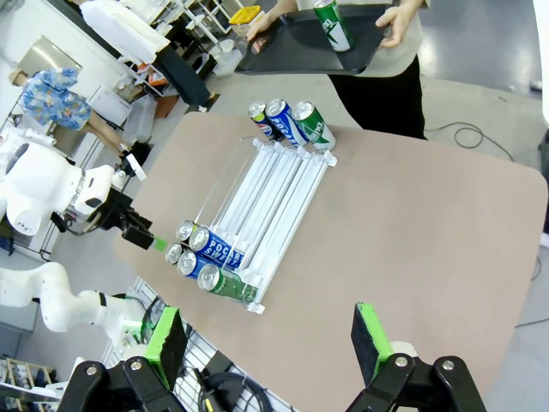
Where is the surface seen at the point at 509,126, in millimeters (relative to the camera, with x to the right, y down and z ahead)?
(1240, -464, 1282)

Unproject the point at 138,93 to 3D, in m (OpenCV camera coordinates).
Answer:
(-1.760, -1.547, 3.573)

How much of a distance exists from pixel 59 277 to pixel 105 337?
205.0cm

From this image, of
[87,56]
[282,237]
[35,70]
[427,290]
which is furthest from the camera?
[87,56]

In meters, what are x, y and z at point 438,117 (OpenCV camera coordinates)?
(0.919, -0.544, 1.537)

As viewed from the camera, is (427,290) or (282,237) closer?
(427,290)

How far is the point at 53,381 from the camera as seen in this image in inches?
104.51

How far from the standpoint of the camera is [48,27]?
8.250 feet

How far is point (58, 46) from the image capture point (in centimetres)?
272.9

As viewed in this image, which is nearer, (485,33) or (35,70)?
(485,33)

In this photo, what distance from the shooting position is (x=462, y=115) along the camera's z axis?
57.44 inches

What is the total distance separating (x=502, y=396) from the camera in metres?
0.89

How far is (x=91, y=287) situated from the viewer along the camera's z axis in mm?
2672

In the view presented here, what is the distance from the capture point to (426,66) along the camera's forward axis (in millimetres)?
1704

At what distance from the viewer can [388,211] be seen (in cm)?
58.2

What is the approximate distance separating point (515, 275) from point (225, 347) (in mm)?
599

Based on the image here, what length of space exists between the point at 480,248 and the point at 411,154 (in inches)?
9.48

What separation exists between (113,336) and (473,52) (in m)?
2.44

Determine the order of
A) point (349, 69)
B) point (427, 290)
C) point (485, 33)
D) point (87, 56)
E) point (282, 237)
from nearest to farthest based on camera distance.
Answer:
point (427, 290), point (349, 69), point (282, 237), point (485, 33), point (87, 56)

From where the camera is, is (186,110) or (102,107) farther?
(102,107)

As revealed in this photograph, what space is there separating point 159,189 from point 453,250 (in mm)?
906

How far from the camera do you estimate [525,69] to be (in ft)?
4.32

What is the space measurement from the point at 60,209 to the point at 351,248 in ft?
1.78
